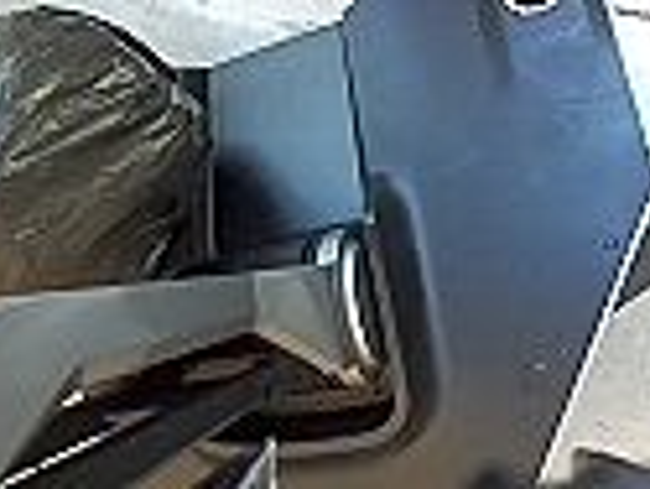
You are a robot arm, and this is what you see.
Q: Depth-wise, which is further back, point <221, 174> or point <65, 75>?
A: Point <221, 174>
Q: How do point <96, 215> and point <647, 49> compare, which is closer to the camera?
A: Point <96, 215>
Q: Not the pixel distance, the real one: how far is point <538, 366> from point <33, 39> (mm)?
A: About 427 millimeters
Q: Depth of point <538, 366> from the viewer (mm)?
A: About 341 millimeters
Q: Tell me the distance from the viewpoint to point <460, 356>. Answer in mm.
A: About 363 millimeters
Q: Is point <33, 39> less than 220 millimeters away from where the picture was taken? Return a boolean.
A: False
